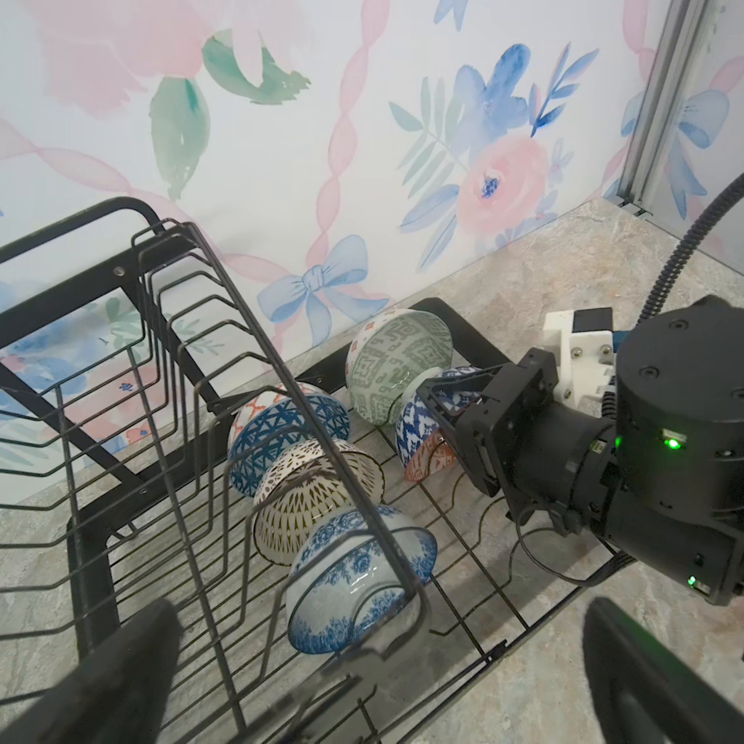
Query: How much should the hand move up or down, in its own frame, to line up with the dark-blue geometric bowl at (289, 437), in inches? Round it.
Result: It's 4 in down.
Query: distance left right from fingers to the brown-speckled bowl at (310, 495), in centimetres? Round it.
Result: It's 5 cm to the left.
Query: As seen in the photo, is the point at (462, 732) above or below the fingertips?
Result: The point at (462, 732) appears below the fingertips in the photo.
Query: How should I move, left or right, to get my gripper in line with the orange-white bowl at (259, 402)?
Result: Left, judging by the image.
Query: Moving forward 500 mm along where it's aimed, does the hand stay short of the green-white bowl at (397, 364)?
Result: No.
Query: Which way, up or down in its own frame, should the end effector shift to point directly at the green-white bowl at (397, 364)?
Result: For pointing at the green-white bowl at (397, 364), the required vertical shift in the end effector's frame is down.
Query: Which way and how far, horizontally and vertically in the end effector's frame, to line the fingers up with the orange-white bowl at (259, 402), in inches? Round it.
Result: The gripper should go 4 in to the left and 3 in down.
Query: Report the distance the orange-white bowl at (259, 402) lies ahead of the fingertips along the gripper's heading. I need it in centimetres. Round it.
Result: That'd be 24 cm.
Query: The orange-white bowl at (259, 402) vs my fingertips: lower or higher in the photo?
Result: The orange-white bowl at (259, 402) is higher in the photo.
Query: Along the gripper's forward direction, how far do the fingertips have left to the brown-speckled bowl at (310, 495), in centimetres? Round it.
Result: 20 cm more.
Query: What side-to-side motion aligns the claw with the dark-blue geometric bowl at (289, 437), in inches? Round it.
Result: Something like 3 in to the left.
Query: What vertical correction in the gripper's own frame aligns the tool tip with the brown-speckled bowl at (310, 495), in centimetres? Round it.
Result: Move the gripper 13 cm down.
